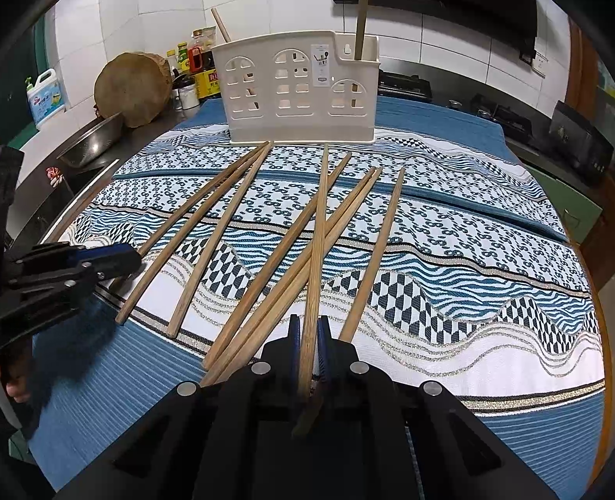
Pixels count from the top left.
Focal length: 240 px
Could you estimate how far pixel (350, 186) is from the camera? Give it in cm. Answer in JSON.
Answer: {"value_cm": 21.1}
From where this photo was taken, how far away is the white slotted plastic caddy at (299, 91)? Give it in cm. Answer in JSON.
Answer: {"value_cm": 22.7}
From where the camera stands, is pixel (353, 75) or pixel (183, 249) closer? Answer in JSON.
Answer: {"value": "pixel (183, 249)"}
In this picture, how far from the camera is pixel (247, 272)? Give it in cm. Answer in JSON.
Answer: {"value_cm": 15.6}
